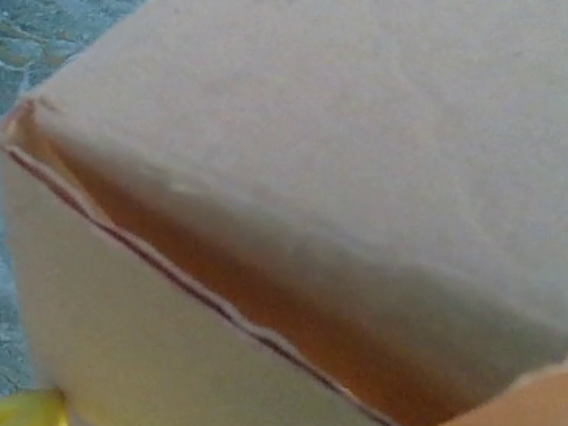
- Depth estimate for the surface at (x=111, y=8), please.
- ~0.185 m
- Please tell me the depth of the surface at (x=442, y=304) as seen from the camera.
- ~0.046 m
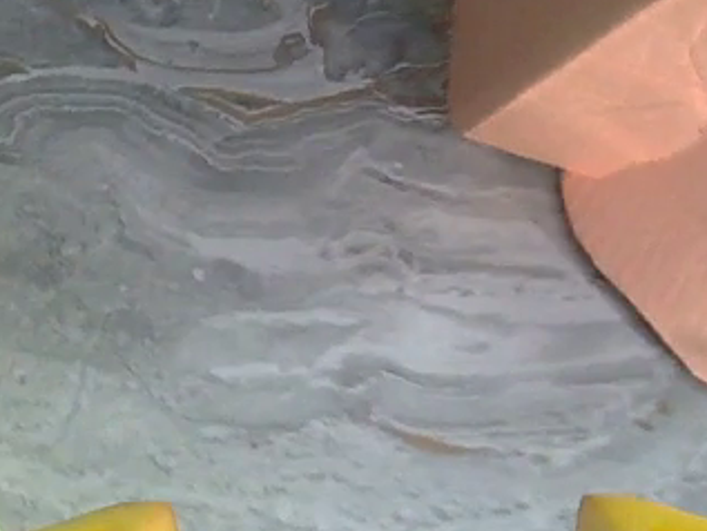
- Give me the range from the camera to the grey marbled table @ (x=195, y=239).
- ~0.174 m
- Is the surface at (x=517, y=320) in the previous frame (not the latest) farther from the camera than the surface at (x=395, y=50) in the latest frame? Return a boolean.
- false
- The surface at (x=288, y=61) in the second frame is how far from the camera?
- ~0.193 m
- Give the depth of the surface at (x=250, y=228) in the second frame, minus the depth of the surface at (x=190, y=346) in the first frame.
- 0.120 m
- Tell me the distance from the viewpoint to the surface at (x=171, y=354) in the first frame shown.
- ~0.062 m
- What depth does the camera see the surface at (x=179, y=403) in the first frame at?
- ~0.070 m
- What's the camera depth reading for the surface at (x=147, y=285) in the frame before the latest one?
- ~0.055 m
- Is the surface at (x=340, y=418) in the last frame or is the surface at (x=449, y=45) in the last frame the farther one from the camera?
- the surface at (x=449, y=45) in the last frame
